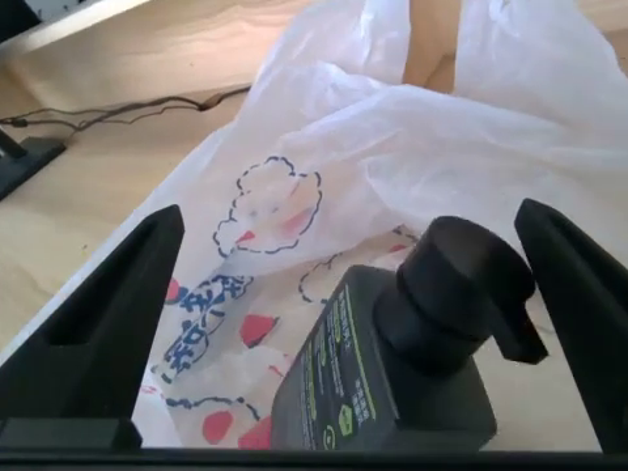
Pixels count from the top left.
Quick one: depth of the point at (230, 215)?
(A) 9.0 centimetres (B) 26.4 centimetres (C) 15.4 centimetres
B
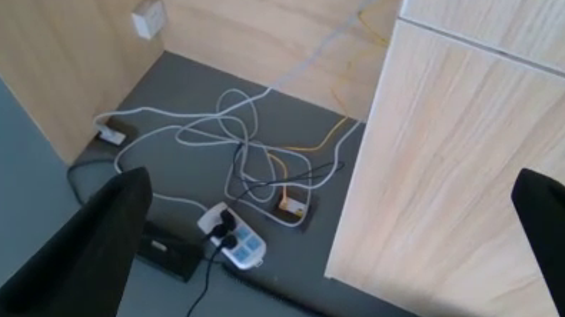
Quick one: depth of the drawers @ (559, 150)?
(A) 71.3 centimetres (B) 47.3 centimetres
B
